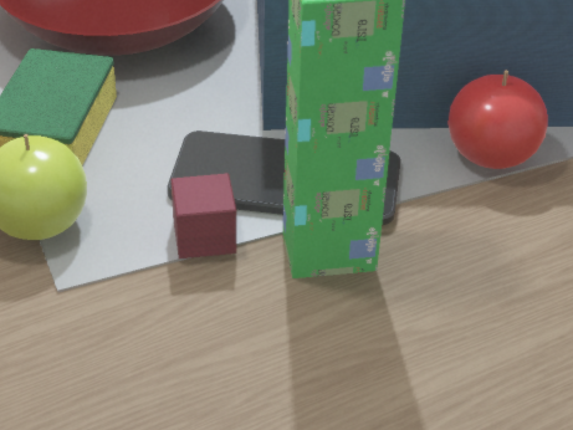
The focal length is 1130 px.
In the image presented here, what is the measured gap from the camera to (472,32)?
0.729 meters

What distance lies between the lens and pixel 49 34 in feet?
2.574

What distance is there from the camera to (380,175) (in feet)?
2.048

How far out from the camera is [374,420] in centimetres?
58.9

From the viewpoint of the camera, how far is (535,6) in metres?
0.719

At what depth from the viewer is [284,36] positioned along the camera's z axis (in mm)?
724

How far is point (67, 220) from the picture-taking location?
0.664 m

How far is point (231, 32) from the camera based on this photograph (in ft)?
2.841
